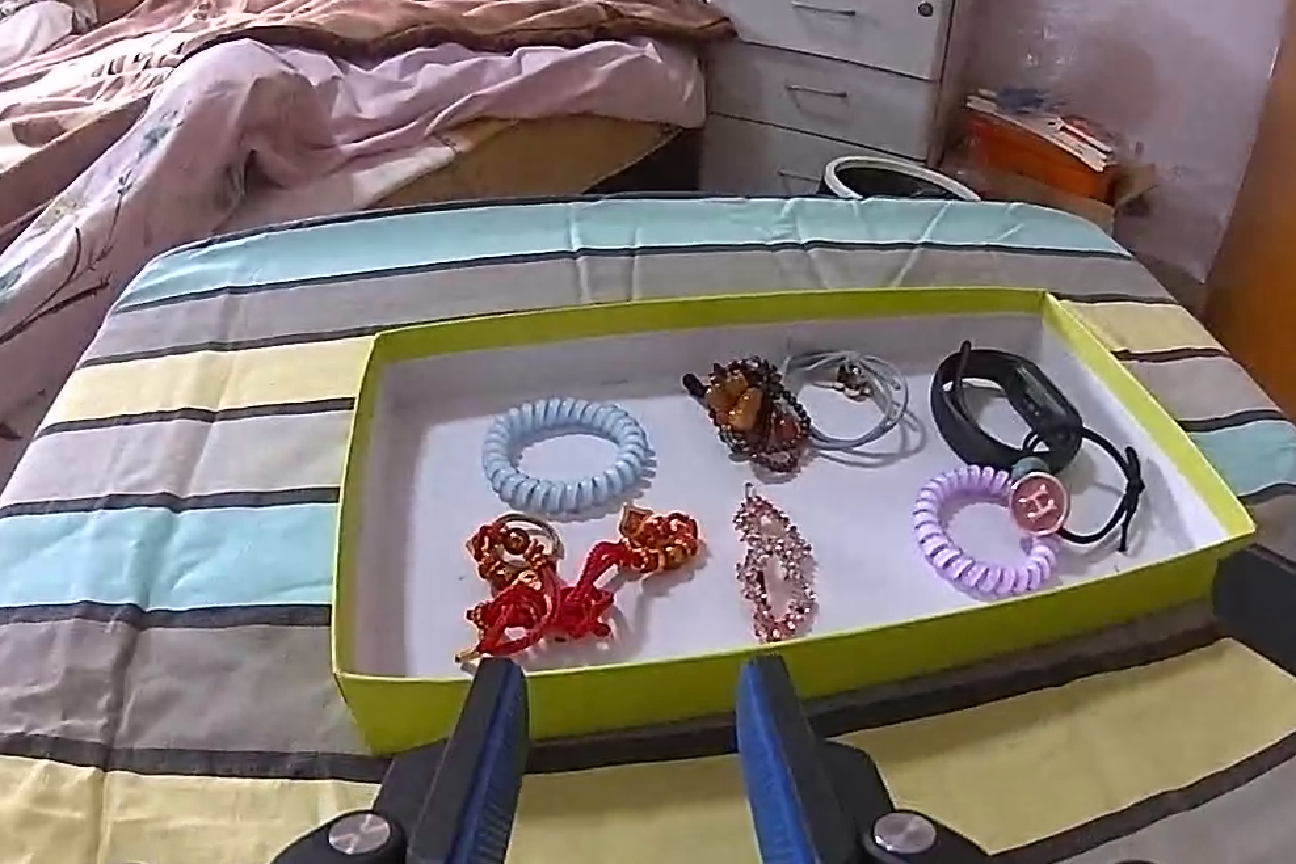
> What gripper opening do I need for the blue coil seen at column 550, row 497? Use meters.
0.055 meters
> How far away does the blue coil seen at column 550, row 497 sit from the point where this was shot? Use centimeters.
25.1 centimeters
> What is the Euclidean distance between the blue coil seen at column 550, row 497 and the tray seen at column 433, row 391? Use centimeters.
7.3 centimeters
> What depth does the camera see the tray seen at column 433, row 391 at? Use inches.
11.4 inches
